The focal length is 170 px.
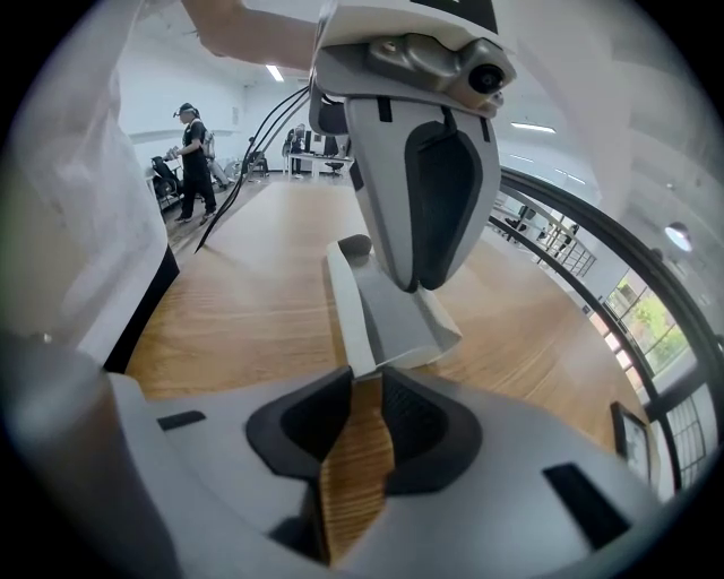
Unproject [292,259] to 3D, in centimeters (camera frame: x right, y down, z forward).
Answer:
(-9.8, -3.3, 21.0)

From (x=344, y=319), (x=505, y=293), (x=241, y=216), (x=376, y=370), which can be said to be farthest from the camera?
(x=241, y=216)

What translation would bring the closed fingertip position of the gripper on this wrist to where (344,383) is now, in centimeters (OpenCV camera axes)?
(-0.7, 0.9, -1.0)

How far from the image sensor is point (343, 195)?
51.2cm

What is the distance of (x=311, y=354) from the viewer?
0.121m

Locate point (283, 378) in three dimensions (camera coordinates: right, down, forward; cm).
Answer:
(-5.8, 6.5, 10.2)

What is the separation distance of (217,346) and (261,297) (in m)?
0.062

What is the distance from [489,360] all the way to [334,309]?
0.160 meters

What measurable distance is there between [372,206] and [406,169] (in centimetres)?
2.3

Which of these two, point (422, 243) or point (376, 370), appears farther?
point (376, 370)

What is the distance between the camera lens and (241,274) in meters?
0.173

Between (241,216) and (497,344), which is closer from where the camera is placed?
(497,344)

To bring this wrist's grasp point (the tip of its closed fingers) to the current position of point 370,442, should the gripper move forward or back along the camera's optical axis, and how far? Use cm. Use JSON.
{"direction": "back", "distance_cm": 2.6}

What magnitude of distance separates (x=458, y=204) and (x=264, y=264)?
0.214 metres

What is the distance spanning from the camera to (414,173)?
7.0cm

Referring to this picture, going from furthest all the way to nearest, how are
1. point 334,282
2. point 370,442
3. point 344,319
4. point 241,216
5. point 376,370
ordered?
point 241,216 > point 334,282 > point 344,319 > point 376,370 > point 370,442

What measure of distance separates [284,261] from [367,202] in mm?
166

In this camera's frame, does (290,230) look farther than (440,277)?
Yes

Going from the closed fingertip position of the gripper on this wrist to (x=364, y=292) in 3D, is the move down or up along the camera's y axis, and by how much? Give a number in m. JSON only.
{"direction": "up", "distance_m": 0.045}

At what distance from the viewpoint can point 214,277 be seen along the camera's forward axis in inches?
6.31

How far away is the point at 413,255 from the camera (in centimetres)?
8.6

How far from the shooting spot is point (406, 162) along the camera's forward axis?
66 mm

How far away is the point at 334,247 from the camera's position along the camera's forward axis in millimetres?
212

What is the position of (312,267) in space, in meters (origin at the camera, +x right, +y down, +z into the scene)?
(-0.067, -0.021, 0.205)

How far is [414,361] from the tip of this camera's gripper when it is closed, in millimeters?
45

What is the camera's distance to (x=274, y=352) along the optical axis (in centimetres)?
11.6

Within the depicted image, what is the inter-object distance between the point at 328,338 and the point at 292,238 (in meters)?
0.189
